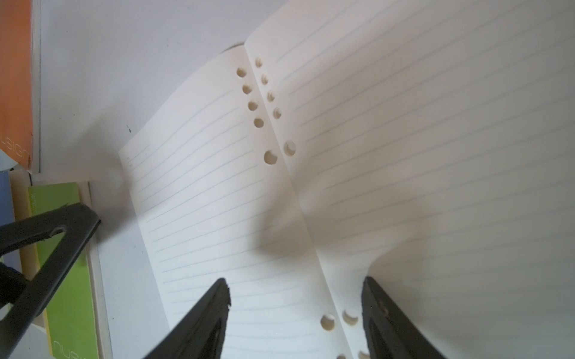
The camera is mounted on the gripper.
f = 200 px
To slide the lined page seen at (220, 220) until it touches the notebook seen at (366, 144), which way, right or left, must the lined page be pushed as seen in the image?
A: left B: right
B
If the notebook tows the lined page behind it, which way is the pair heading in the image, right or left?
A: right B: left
A
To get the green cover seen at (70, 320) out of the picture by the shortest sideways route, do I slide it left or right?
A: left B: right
A
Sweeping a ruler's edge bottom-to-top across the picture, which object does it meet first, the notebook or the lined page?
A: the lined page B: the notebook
A
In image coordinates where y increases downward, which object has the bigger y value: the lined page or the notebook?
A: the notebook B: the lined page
B
